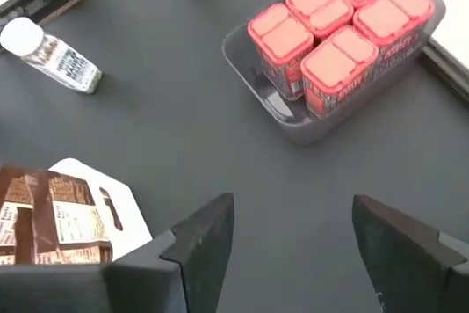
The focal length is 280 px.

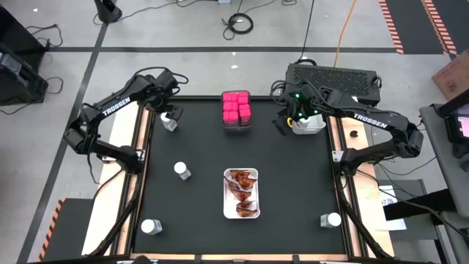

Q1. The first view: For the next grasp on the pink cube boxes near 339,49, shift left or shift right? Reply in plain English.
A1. Compared with the jaws, the pink cube boxes near 339,49 is off to the right.

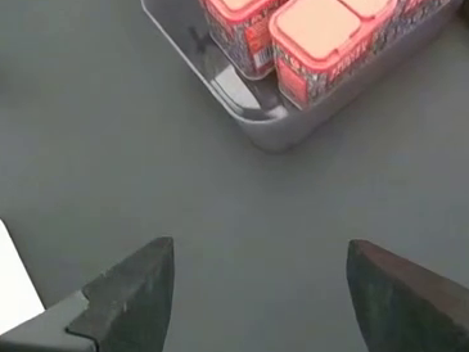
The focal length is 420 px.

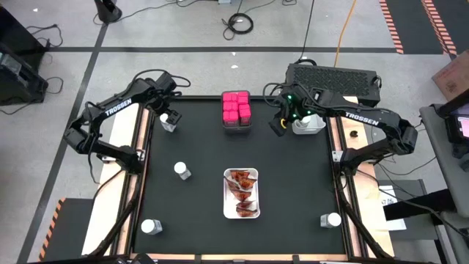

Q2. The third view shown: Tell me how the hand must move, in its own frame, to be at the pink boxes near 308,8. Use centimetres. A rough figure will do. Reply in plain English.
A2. For the jaws to reach the pink boxes near 308,8, they need to travel 4 centimetres to the right, 7 centimetres up and 16 centimetres forward.

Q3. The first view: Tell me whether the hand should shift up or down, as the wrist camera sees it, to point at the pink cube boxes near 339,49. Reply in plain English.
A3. Per the wrist feed, pointing the jaws at the pink cube boxes near 339,49 needs a move up.

